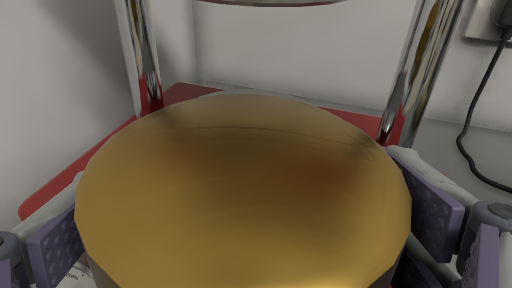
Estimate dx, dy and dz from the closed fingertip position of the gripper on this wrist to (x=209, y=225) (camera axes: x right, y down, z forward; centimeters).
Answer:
(-0.7, -0.2, -4.8)

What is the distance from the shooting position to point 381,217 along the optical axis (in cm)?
8.6

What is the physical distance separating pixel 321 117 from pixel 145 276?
3.40 inches

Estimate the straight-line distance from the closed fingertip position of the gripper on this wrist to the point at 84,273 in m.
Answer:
0.13

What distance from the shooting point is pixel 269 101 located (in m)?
0.14

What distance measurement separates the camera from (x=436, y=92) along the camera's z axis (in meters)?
0.48

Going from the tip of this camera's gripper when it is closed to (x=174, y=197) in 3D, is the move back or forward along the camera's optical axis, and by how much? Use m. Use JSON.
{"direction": "back", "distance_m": 0.040}

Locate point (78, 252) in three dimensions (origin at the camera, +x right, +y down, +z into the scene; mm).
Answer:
(-58, 35, 105)

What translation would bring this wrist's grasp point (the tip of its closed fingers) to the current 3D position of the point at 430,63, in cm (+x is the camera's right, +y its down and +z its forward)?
(10.9, -7.1, 6.7)

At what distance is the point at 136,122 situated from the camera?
0.12m

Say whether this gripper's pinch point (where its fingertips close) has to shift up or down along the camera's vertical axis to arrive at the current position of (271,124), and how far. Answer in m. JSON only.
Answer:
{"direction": "up", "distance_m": 0.030}

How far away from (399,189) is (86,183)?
0.302 feet

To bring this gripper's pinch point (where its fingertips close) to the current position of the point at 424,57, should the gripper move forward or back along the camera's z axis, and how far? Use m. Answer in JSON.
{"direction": "forward", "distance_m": 0.066}

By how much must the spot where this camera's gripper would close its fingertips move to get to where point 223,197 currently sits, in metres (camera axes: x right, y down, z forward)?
(-0.005, -0.008, -0.039)

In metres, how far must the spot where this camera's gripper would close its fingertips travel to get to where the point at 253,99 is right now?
0.04

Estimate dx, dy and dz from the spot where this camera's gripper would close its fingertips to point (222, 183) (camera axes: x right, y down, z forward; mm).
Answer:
(-5, -11, -34)

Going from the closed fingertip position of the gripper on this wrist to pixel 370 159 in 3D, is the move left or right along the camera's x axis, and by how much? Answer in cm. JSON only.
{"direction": "right", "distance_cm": 4.2}

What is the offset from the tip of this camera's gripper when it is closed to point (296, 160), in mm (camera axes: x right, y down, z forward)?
(17, -17, -24)

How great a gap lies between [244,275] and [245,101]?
0.08 meters

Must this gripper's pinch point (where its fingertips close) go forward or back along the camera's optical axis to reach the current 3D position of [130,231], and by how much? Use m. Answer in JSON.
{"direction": "back", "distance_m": 0.050}
